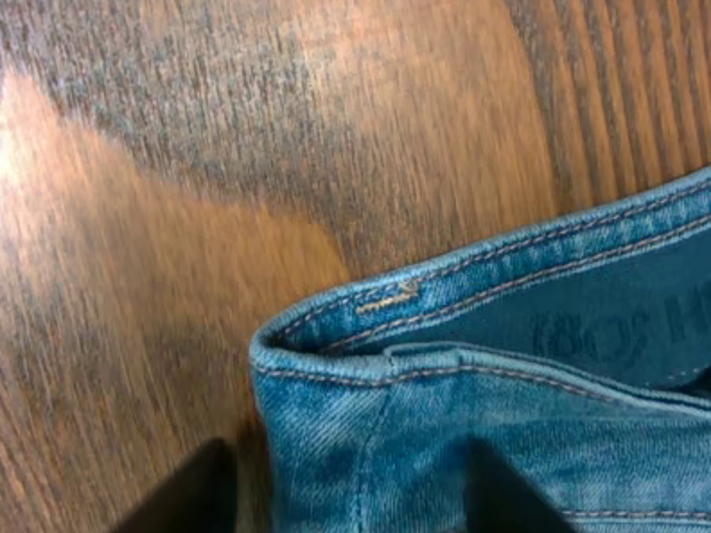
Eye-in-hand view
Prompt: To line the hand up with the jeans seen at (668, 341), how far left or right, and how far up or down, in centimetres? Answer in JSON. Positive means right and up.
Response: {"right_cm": 6.5, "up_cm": 0.6}

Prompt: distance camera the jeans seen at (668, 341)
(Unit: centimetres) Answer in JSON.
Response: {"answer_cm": 11.7}

